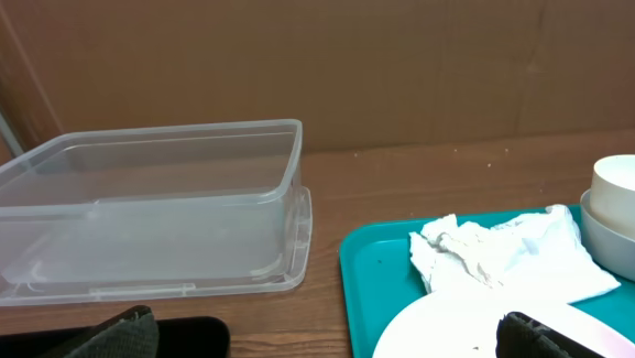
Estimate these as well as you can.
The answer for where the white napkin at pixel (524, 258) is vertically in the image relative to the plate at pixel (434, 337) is up.
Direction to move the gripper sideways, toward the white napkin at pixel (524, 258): right.
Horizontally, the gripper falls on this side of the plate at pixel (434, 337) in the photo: left
